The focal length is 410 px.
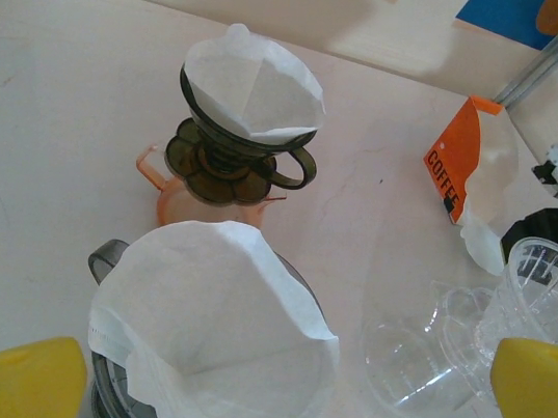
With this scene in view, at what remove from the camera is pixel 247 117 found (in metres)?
0.301

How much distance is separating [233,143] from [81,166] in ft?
0.664

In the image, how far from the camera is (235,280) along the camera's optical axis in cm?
20.2

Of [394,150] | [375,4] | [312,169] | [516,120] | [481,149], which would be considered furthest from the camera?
[516,120]

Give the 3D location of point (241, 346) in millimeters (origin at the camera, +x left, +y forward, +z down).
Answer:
(19, 207, 70)

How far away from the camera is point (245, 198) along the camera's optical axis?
331mm

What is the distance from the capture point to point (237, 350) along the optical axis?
208mm

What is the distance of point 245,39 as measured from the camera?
0.302 m

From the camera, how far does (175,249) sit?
0.621ft

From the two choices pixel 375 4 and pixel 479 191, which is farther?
pixel 375 4

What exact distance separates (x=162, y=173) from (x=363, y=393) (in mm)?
292

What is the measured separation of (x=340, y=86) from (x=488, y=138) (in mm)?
249

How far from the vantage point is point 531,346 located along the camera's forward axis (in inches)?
3.27

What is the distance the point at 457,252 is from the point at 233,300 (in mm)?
435

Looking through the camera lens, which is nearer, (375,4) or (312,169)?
(312,169)

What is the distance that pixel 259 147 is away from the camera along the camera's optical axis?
0.268m

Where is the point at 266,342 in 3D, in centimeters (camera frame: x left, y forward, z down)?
(0.6, 20.1, 6.6)
